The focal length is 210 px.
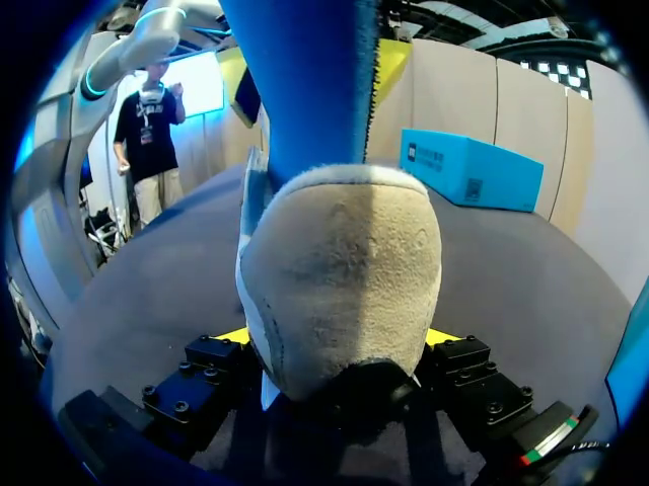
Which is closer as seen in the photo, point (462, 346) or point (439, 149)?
point (462, 346)

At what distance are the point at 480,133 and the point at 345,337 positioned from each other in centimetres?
213.6

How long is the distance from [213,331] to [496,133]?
223.3cm

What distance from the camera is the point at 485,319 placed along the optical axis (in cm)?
14.6

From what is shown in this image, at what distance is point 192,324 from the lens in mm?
139

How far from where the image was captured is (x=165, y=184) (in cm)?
100.5

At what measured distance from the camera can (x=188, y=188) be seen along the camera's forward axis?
1.77 meters

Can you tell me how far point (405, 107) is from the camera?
1453 mm

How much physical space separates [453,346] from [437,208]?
33.7 centimetres

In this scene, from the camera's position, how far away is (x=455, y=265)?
0.21 metres

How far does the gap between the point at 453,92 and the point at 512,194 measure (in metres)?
1.64

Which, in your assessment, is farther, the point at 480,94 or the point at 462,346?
the point at 480,94

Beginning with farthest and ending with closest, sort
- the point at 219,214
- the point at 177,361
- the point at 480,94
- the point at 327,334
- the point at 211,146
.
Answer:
the point at 211,146 > the point at 480,94 > the point at 219,214 > the point at 177,361 > the point at 327,334

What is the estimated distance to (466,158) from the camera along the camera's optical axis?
32.7cm

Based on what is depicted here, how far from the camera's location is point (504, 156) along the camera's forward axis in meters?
0.32

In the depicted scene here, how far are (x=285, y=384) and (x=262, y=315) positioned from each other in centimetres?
2.8

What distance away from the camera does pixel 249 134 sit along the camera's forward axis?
1650 mm

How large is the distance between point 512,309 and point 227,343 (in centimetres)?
22.9

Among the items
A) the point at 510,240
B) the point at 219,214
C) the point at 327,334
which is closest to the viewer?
the point at 327,334

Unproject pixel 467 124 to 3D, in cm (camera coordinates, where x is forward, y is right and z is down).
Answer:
(139.8, 114.2, -111.1)

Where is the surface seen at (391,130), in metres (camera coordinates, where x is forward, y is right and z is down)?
(1.537, 0.438, -0.989)

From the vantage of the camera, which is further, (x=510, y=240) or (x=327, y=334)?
(x=510, y=240)

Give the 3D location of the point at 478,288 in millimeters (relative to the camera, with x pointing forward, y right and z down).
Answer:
(180, 140, 39)
